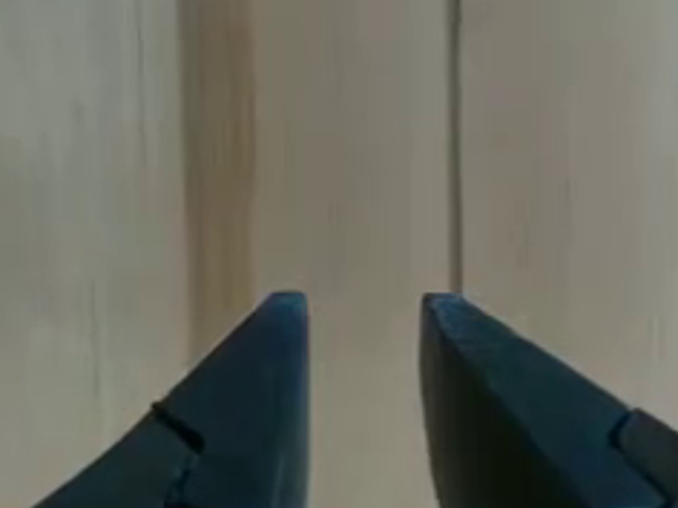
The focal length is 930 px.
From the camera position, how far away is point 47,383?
0.493 ft

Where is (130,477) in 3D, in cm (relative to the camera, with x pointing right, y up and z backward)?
(-1.4, -1.5, -6.4)

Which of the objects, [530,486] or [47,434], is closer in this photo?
[530,486]

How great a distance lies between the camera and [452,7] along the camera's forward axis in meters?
0.150

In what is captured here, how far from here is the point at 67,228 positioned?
0.147 m

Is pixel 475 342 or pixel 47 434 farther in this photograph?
pixel 47 434

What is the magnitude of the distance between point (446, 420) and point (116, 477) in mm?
42

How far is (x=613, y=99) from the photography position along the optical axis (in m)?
0.157

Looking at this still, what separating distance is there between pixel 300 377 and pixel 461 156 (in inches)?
3.08

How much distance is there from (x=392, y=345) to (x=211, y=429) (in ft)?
0.289

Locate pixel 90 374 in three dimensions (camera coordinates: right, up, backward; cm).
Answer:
(-4.0, -1.9, -15.1)

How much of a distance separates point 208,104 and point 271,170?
0.048 feet

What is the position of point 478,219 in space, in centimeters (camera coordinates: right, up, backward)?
(2.3, 0.6, -15.7)

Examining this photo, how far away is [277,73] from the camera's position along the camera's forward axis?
0.148 metres

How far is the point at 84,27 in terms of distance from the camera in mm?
142

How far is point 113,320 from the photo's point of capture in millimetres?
150

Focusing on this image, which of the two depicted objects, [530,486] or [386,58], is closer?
[530,486]

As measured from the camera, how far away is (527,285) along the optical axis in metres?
0.160

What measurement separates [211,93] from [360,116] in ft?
0.080

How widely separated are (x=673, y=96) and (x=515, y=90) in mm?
28

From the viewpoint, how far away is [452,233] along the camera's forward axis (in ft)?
0.514
